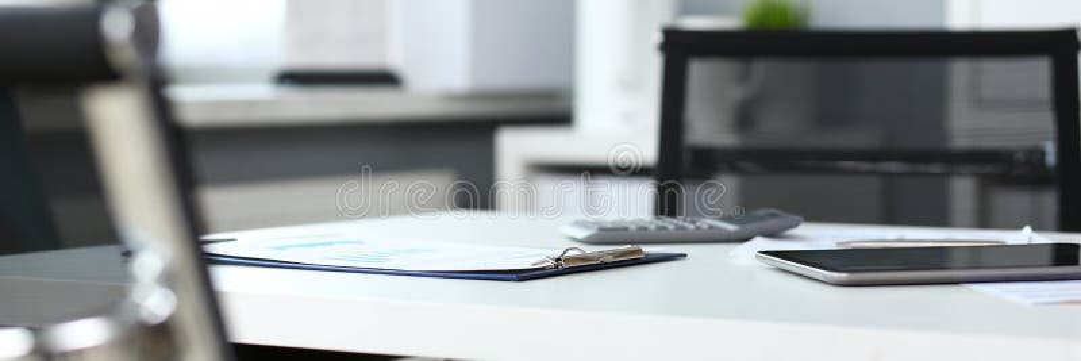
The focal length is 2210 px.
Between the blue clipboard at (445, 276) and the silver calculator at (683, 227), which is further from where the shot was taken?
the silver calculator
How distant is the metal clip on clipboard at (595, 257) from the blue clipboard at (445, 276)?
0.4 ft
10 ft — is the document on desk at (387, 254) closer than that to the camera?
yep
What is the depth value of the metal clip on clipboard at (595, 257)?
4.7 ft
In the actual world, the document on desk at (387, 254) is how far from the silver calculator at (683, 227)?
0.8 ft
